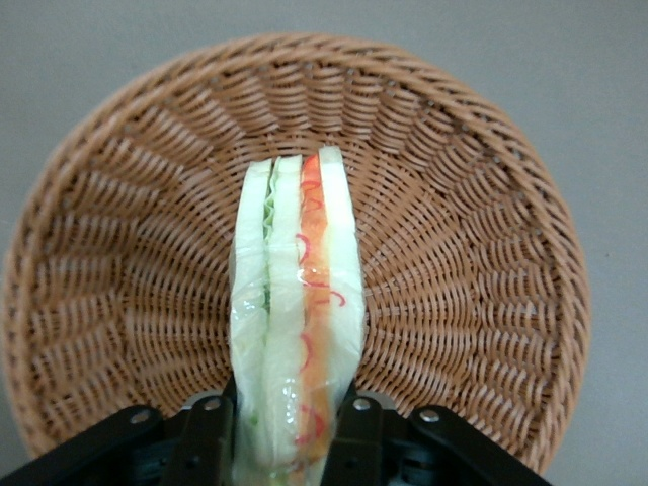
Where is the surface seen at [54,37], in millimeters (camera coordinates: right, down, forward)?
(-160, -123, 229)

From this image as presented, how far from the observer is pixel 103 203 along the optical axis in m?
0.203

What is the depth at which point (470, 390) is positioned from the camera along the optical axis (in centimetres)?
24.0

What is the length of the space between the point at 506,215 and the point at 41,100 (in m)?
0.276

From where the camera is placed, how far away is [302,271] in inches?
5.70

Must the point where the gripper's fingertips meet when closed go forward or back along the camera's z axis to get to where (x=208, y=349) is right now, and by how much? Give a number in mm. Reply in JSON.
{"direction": "forward", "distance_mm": 72}

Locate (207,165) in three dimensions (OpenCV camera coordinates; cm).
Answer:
(-6.9, -4.8, 22.6)

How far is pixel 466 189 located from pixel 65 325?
22.9cm

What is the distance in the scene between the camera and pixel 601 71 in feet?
0.822

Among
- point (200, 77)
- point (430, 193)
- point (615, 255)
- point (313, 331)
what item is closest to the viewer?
point (313, 331)

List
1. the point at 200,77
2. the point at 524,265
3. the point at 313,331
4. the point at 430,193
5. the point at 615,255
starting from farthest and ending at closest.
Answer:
the point at 615,255
the point at 430,193
the point at 524,265
the point at 200,77
the point at 313,331

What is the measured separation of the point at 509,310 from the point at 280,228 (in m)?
0.150

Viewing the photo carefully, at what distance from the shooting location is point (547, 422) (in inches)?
7.94

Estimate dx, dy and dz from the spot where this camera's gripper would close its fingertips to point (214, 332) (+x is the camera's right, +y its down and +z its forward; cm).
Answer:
(-5.6, -0.2, 7.2)

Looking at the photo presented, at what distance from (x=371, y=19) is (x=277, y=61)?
91 mm

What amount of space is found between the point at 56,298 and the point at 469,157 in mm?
226

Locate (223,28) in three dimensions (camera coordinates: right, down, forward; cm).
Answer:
(-6.2, -13.2, 23.5)

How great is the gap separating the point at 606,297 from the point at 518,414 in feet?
0.371

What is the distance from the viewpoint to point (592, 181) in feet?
0.841

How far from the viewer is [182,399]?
23.6cm

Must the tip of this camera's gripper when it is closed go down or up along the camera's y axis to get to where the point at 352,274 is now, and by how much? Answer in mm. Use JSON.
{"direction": "up", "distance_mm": 43}

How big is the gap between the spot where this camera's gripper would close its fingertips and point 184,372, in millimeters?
107

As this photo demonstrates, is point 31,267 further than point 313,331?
Yes

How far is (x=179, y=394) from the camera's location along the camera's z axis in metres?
0.236

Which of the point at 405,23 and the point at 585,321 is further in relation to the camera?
the point at 405,23

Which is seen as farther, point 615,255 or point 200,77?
point 615,255

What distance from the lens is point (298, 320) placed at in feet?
0.452
